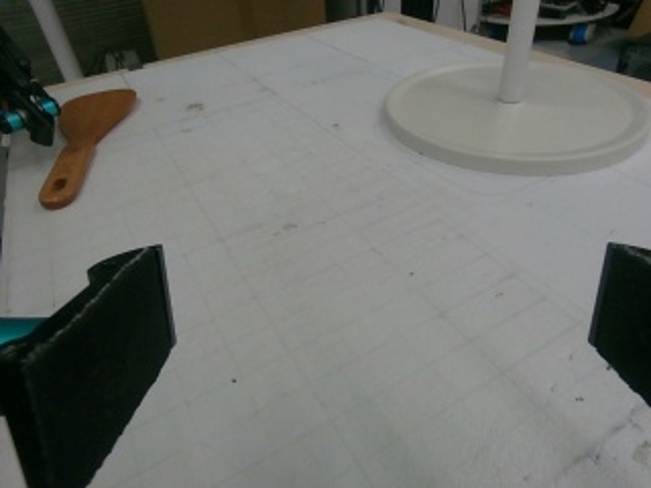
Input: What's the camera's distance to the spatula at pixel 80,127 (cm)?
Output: The depth is 41.7 cm.
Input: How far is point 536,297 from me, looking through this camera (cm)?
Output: Estimated at 21.1 cm.
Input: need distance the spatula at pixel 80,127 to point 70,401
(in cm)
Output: Estimated: 42.6 cm.
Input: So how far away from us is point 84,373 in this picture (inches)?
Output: The depth is 2.5 in.
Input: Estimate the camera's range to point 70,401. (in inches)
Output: I'd estimate 2.4 in.
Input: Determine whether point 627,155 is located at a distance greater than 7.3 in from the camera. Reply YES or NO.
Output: YES
